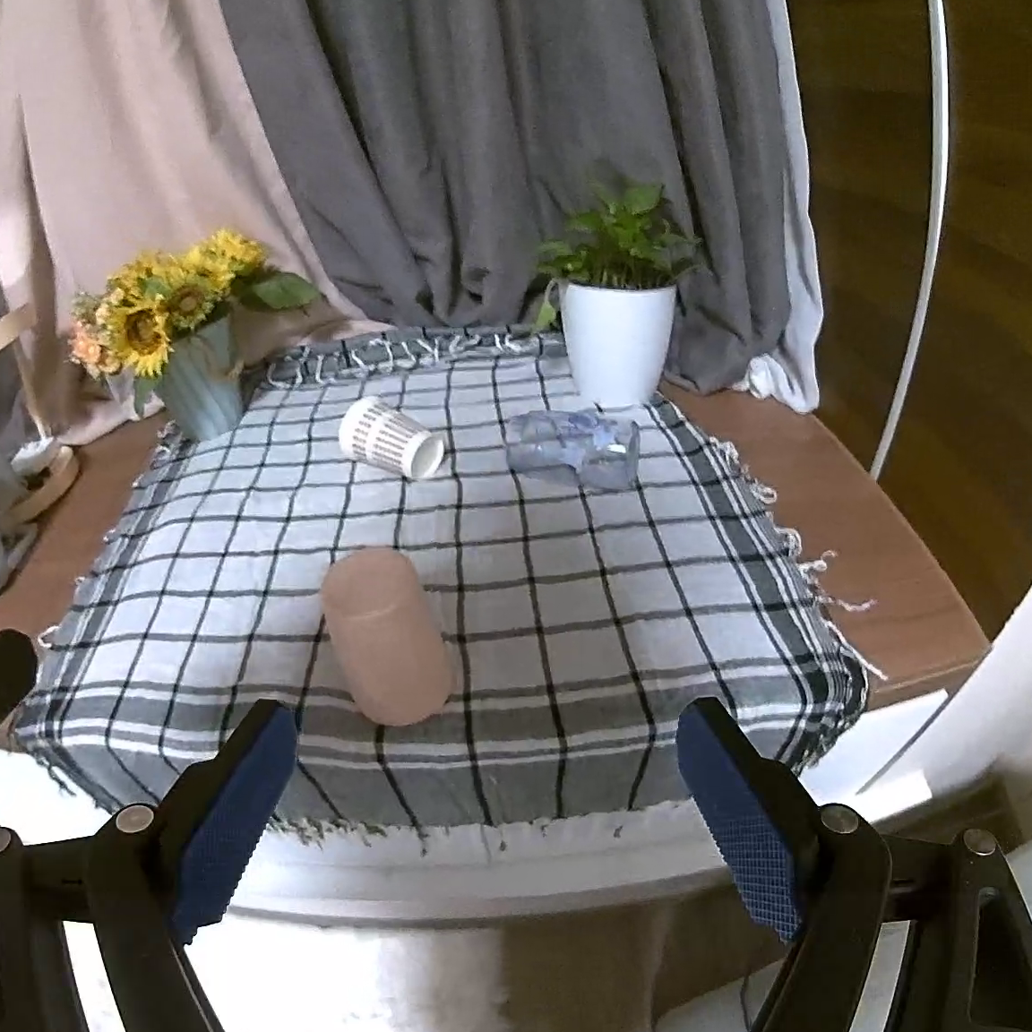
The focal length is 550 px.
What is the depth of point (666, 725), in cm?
34.2
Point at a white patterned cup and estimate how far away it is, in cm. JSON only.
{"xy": [390, 438], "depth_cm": 53.8}
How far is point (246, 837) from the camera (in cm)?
8.3
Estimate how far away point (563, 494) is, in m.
0.53
